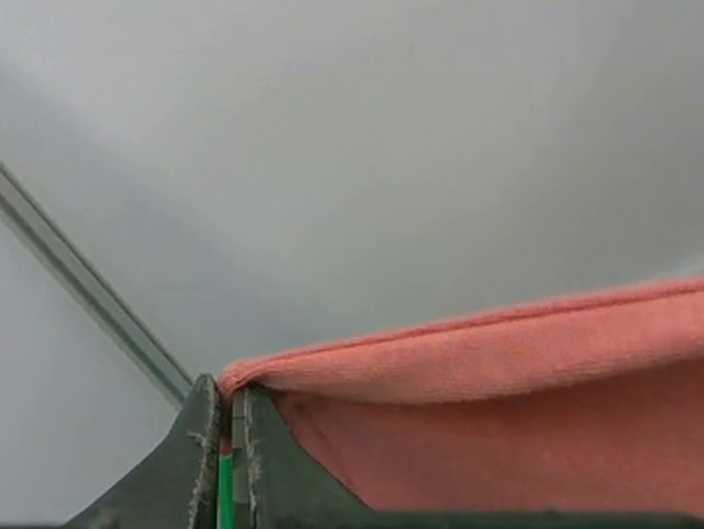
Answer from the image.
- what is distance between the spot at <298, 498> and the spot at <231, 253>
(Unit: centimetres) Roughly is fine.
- 73 centimetres
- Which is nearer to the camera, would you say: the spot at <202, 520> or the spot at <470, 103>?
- the spot at <202, 520>
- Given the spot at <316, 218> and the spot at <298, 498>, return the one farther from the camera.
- the spot at <316, 218>
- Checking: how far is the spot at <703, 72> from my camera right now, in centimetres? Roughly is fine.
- 77 centimetres
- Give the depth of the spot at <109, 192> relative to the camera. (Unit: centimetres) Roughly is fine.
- 74 centimetres
